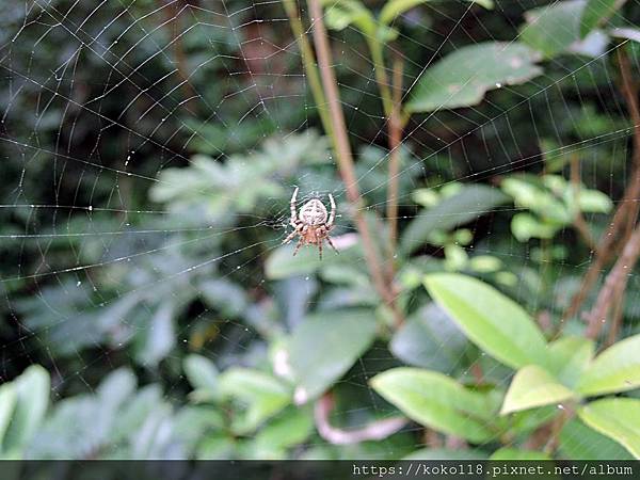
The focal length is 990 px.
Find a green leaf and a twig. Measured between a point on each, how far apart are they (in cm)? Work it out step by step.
Green leaf: pixel (473, 75), depth ≈ 42.9 cm
Twig: pixel (395, 159), depth ≈ 45.7 cm
Difference across the image ≈ 4.7 cm
Depth difference = 45.7 − 42.9 = 2.8 cm
Total distance = √(difference across the image² + depth difference²) = √(4.7² + 2.8²) = 5.5 cm
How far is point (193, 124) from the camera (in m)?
0.659
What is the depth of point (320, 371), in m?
0.436
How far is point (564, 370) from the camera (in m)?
0.374
